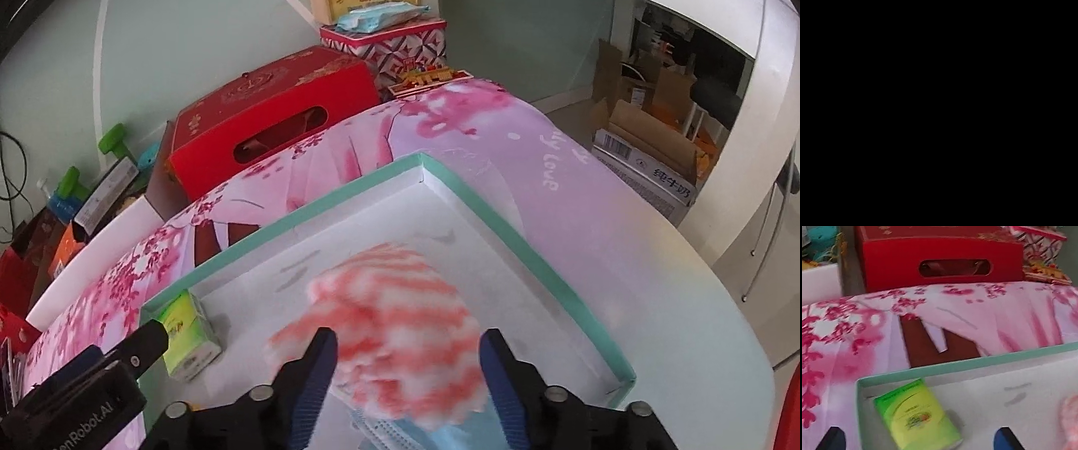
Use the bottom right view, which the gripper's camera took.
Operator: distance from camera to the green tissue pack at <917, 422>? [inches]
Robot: About 6.5 in
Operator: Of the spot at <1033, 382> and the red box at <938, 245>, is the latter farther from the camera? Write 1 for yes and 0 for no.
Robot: 1
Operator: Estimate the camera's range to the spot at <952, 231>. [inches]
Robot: About 16.3 in
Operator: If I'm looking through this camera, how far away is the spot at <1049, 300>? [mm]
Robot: About 358 mm
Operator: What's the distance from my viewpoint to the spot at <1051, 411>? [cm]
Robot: About 21.5 cm
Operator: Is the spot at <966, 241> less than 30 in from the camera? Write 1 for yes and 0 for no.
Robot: 1
